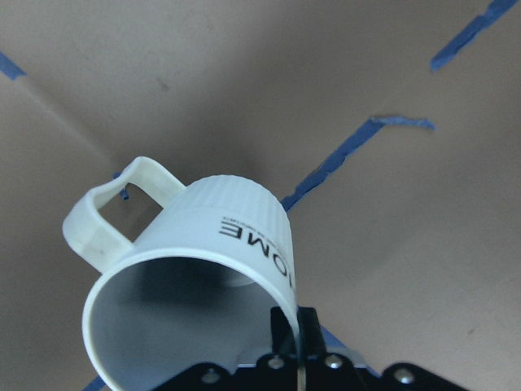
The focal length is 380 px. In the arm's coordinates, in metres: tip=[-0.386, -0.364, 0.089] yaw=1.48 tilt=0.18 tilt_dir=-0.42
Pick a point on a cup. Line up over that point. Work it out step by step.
Cup: at (181, 297)
Where the gripper would land: (290, 240)
Error right in the picture ≈ -0.060 m
Error up in the picture ≈ -0.010 m
Picture right, in the arm's axes = (cos(yaw), sin(yaw)) = (cos(1.48), sin(1.48)) = (0.091, 0.996)
Picture up, in the arm's axes = (-sin(yaw), cos(yaw)) = (-0.996, 0.091)
Move = error right * picture right + error up * picture up = -0.060 * (0.091, 0.996) + (-0.010) * (-0.996, 0.091) = (0.005, -0.061) m
Goal = tip + move = (-0.386, -0.364) + (0.005, -0.061) = (-0.381, -0.425) m
Distance to move = sqrt(0.005^2 + (-0.061)^2) = 0.061 m
Lined up before moving (within 0.02 m)? 0.061 >= 0.02, so no
